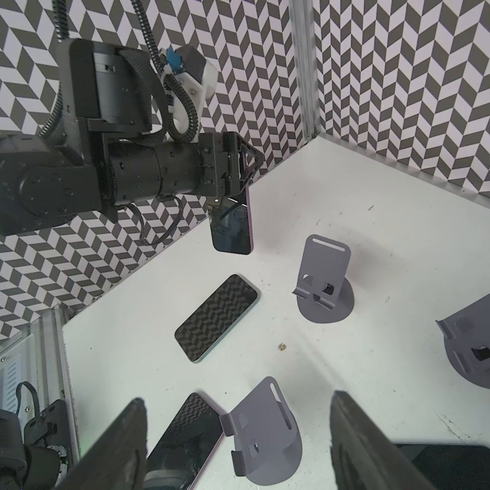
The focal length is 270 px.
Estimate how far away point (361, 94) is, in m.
0.526
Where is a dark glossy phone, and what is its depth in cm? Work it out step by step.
Location: (230, 229)
Edge pixels: (210, 226), (250, 222)
Size in the image = sqrt((250 - 210)^2 + (226 - 222)^2) = 40 px
Physical size: about 6.1 cm
Depth = focal length * physical size / size in the image = 270 * 6.1 / 40 = 41.2 cm
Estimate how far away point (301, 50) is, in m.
0.573
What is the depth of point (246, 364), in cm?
40.3
